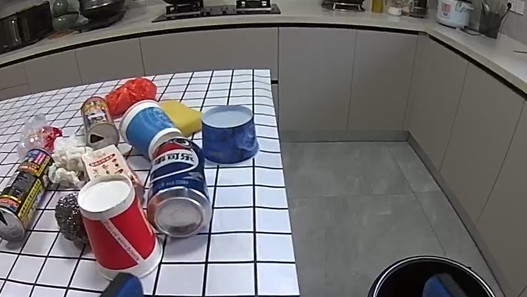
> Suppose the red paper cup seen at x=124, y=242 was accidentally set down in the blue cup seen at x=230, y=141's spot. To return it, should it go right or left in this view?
left
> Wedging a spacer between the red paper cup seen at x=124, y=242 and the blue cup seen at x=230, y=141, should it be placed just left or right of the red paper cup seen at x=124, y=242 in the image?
right
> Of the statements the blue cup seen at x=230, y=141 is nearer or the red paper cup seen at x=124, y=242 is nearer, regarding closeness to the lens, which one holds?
the red paper cup is nearer
